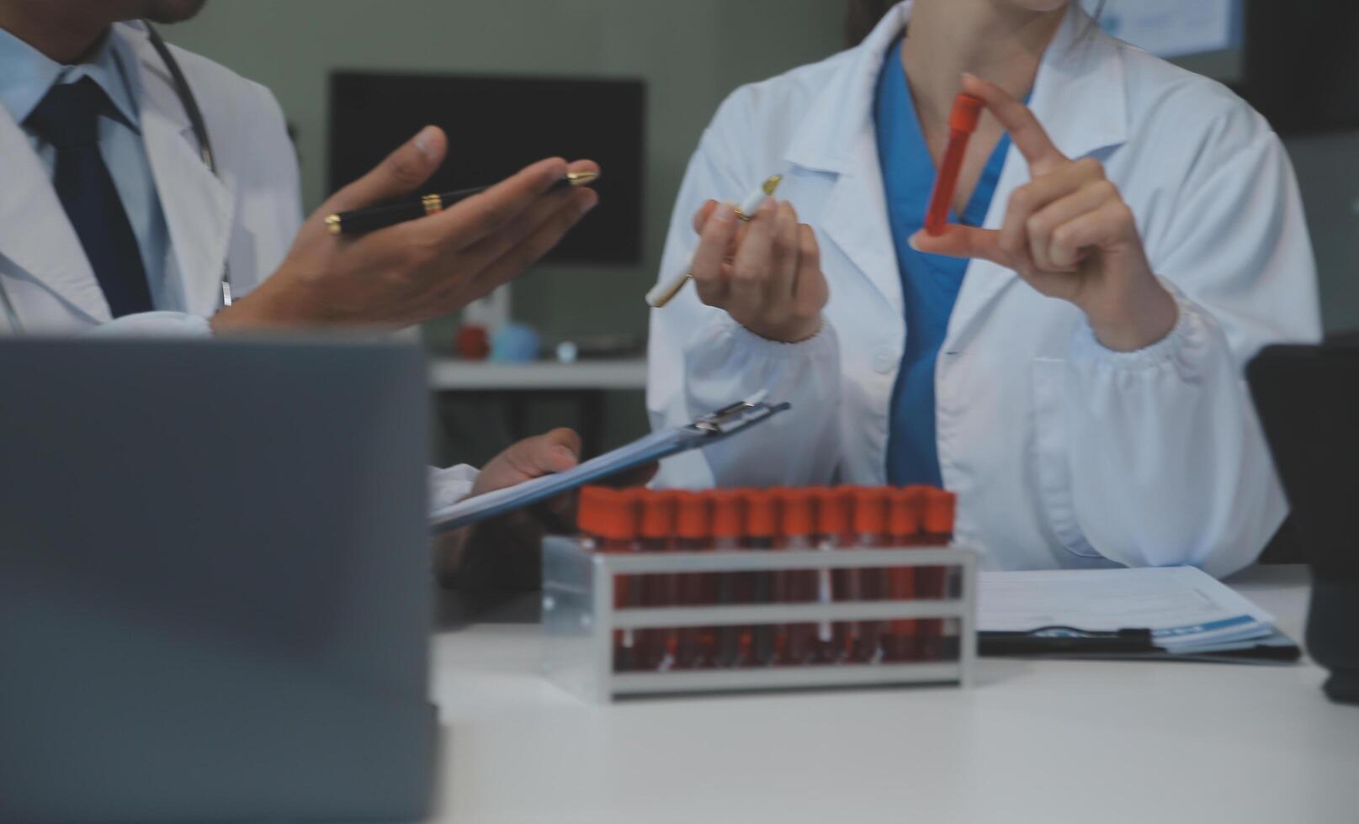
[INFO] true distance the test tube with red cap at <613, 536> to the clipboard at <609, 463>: 4.4 inches
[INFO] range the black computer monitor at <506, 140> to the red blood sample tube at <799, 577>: 111.3 inches
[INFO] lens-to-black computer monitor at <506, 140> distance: 151.0 inches
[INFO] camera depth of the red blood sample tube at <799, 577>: 43.5 inches
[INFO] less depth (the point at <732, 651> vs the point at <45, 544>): the point at <45, 544>
